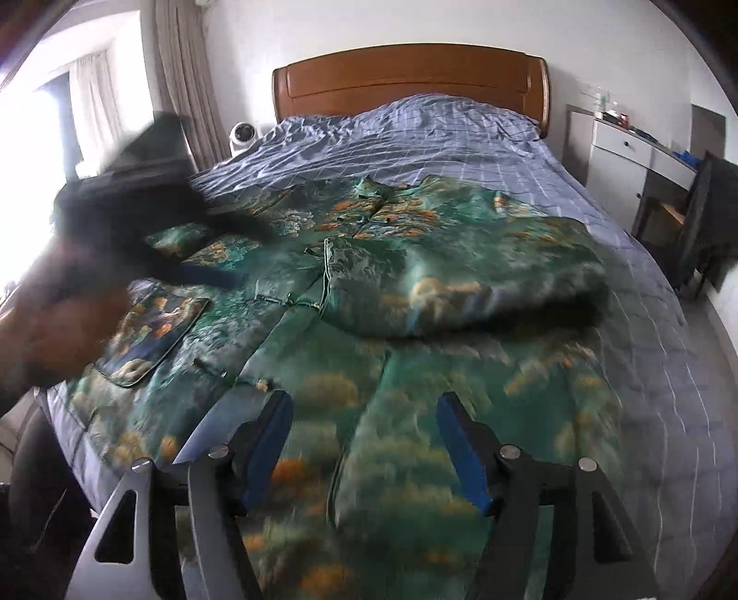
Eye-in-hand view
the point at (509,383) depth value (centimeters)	16.2
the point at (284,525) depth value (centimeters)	11.7
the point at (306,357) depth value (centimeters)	20.5
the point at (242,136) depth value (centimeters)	181.1
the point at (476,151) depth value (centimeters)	81.8
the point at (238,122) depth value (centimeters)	189.4
